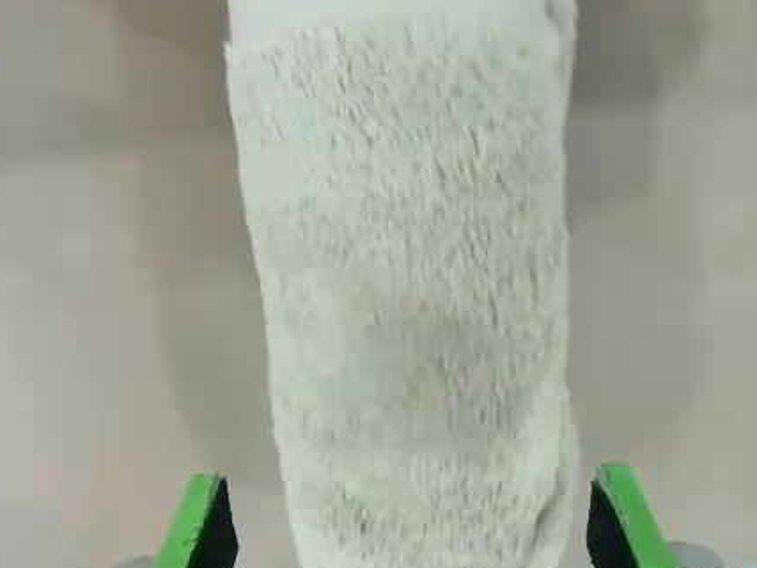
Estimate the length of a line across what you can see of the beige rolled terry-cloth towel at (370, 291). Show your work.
True span ≈ 8.0 cm
Edges: (262, 300), (568, 277)
Span in pixels = √((568 - 262)² + (300 - 277)²) = 307 px
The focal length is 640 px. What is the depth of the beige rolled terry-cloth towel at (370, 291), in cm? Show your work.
Depth = focal length · true span / span in pixels = 640 · 8.0 / 307 = 16.7 cm
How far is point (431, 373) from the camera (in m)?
0.150
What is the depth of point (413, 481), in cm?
16.0
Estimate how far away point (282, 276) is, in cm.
15.9
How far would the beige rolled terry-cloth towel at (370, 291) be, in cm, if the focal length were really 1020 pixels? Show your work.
Depth = focal length · true span / span in pixels = 1020 · 8.0 / 307 = 26.6 cm
